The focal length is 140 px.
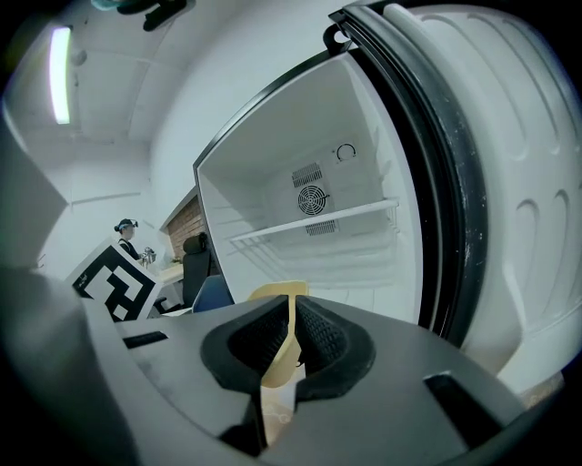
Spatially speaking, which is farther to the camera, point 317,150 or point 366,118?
point 317,150

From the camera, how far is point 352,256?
14.04 inches

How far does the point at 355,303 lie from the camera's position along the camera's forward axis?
28.3 centimetres

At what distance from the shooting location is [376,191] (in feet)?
0.940

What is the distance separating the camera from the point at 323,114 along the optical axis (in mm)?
201

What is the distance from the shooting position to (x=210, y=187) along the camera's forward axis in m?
0.313

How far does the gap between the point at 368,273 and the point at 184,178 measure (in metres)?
1.360

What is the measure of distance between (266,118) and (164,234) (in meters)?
2.804

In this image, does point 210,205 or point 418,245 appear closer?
point 418,245

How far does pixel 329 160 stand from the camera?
328 mm

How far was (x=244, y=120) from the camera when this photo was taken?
186 mm

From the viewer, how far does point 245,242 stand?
37.7 cm

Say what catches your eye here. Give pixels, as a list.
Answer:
- fridge door (510,200)

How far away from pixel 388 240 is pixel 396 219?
0.162 meters

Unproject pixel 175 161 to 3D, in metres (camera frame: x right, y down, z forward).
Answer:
(-1.103, -0.640, 0.980)

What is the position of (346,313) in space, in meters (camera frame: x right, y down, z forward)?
(0.033, 0.051, 0.072)

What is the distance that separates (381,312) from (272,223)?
1.299 ft

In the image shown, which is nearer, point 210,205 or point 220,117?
point 210,205
